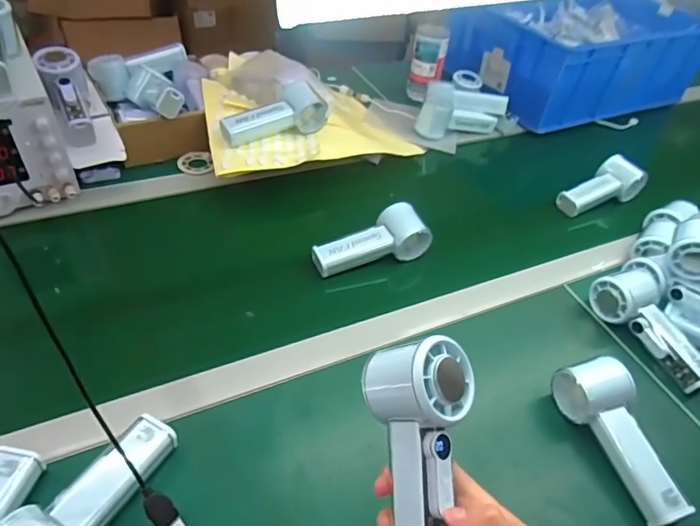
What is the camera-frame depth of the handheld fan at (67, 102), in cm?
67.9
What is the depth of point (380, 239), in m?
0.596
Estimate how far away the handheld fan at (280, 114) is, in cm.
70.0
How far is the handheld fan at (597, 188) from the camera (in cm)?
76.7
